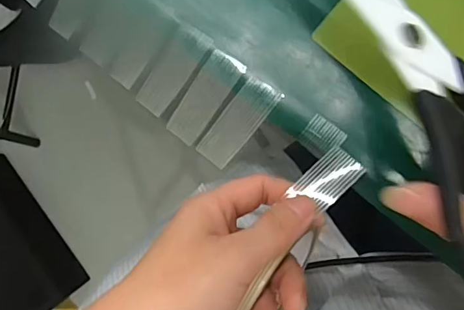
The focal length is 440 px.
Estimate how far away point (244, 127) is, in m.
0.237
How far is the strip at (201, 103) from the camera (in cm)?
24.6
